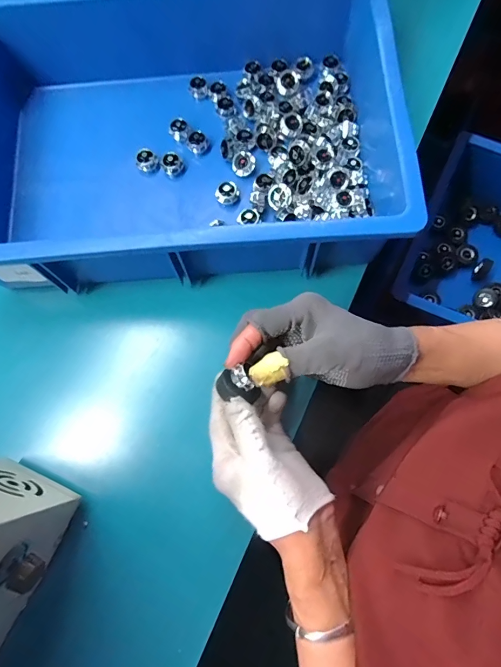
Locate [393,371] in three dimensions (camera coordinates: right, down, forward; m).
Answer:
(0.126, 0.035, 0.327)

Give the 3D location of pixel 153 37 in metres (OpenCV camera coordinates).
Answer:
(-0.109, -0.333, 0.468)

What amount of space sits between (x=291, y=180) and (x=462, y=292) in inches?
16.27

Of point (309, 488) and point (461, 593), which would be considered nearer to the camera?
point (461, 593)

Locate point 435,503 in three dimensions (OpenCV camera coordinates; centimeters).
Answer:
(13.7, 12.7, 26.6)

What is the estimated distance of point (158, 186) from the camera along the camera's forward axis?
1.518 feet

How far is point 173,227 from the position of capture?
17.50 inches

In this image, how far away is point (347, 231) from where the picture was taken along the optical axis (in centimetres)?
33.2

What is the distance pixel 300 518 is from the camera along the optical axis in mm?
269

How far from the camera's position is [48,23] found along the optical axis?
1.467 feet

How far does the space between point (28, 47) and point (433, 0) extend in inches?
19.91

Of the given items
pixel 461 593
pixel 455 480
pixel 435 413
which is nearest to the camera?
pixel 461 593

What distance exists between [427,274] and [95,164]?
0.527m

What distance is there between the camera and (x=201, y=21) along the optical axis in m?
0.458

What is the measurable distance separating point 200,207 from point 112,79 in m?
0.209

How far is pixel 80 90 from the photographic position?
0.509 metres

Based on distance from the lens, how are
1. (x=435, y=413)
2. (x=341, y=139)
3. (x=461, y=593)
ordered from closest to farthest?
(x=461, y=593)
(x=435, y=413)
(x=341, y=139)

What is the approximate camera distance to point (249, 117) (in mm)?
472

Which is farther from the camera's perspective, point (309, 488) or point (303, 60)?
point (303, 60)

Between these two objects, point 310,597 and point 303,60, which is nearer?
point 310,597

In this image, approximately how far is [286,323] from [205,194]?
0.701 ft

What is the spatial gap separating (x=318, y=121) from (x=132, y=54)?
0.233m

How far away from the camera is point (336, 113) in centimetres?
45.8
